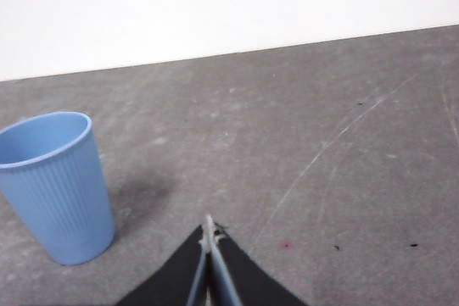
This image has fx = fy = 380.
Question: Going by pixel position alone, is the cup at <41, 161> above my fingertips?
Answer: yes

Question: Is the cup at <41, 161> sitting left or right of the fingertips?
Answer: left

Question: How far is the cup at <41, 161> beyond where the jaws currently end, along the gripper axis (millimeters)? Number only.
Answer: 121

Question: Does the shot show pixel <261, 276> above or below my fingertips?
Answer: below

